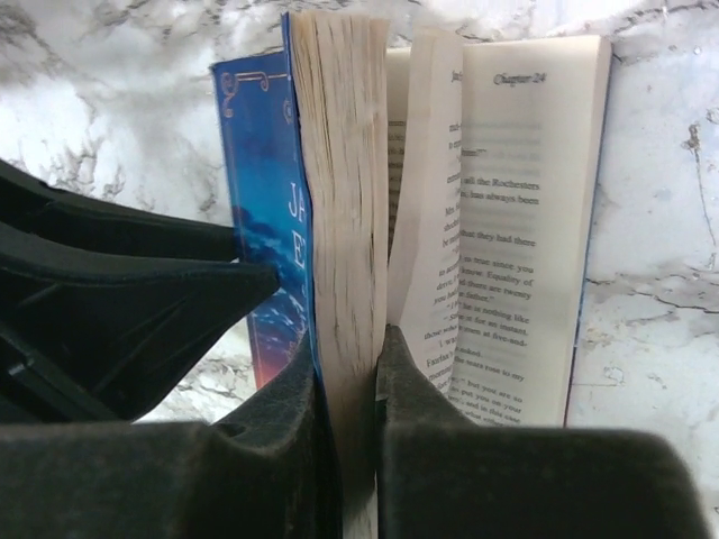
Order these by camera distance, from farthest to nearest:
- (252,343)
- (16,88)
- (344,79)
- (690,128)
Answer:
(16,88), (252,343), (690,128), (344,79)

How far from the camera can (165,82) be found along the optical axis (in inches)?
9.90

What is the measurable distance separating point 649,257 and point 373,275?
101 millimetres

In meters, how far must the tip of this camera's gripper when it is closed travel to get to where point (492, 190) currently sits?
0.069

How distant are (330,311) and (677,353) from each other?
12.7 centimetres

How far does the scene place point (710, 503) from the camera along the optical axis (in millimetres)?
168

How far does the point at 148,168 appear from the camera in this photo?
0.281 meters

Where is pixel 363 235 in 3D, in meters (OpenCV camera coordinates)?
(0.001, -0.008, 0.109)

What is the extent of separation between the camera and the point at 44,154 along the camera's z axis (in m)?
0.339

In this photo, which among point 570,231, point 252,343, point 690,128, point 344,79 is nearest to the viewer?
point 344,79

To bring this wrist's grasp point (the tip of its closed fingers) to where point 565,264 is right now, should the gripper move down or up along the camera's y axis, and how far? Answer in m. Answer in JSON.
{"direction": "up", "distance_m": 0.022}

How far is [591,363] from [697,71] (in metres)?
0.101

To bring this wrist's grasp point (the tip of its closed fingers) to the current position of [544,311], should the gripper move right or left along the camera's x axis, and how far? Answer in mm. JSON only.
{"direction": "right", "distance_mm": 66}

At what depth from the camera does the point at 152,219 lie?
0.203 m

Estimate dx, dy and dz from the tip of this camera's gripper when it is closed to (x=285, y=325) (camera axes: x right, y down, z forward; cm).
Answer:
(-3.3, 0.5, 6.6)

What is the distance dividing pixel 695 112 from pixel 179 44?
8.64 inches

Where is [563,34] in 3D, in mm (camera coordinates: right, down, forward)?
(63, -73, 148)

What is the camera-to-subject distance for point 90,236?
0.623 feet

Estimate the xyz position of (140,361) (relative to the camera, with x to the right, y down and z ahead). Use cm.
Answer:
(-8.1, 3.4, 18.3)

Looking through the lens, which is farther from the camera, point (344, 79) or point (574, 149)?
point (574, 149)

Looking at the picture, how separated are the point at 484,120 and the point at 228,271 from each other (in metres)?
0.110

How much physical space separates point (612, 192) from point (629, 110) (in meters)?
0.025

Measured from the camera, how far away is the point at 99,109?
28.8 cm

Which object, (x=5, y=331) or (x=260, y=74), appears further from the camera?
(x=260, y=74)

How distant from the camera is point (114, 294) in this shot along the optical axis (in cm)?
16.4

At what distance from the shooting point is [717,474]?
0.164 m

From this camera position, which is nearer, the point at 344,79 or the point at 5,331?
the point at 344,79
